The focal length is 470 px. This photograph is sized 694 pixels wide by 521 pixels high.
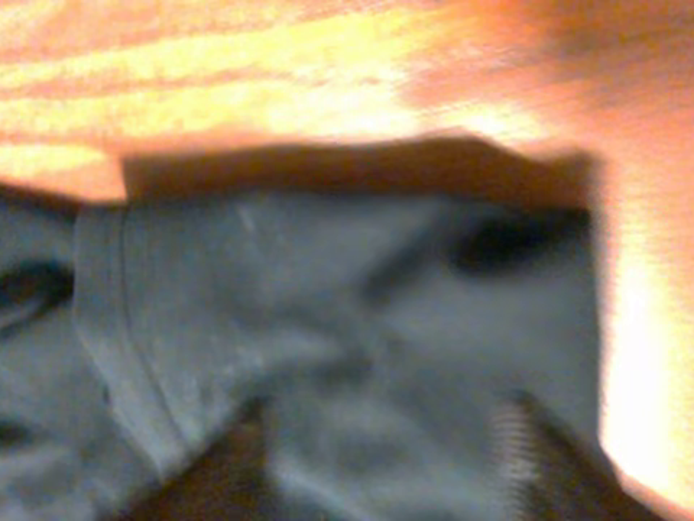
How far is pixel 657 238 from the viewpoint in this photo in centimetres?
13.4

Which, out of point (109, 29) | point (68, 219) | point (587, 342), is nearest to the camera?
point (587, 342)

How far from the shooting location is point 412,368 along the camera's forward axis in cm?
15.4

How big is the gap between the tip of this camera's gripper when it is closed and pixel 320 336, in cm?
6.8

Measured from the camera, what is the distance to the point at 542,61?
0.12 m

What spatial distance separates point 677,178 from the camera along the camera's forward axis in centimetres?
12.6

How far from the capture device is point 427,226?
138 millimetres

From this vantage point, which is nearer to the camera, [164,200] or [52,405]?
[164,200]

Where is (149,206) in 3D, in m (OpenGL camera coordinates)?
(-0.067, 0.019, -0.166)

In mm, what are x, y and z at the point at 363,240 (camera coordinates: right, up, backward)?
(5, 6, -144)

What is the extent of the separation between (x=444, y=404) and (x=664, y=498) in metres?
0.11

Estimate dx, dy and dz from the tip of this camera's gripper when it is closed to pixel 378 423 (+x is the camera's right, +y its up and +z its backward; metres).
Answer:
(0.003, -0.022, -0.069)

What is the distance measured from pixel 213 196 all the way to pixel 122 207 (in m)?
0.03

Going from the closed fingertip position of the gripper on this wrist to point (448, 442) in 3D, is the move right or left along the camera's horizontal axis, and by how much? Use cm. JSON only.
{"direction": "right", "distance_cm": 2.7}

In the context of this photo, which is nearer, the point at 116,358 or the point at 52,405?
the point at 116,358

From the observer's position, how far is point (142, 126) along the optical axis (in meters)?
0.17

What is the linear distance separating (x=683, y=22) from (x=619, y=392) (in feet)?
0.40

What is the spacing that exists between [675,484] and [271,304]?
0.558 ft

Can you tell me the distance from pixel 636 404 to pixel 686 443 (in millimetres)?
25

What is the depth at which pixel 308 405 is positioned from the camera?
0.17 metres

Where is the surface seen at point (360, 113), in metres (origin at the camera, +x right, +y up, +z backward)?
(0.005, 0.046, -0.146)

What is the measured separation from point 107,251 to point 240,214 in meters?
0.05

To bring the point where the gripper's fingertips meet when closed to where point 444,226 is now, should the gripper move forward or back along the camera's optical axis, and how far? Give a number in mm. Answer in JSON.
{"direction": "forward", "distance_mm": 42}

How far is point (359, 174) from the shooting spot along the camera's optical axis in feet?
0.51

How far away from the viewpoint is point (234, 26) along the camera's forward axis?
14.7 cm

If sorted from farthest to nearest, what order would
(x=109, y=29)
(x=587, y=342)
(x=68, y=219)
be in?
1. (x=68, y=219)
2. (x=109, y=29)
3. (x=587, y=342)

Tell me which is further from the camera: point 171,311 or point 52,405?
point 52,405
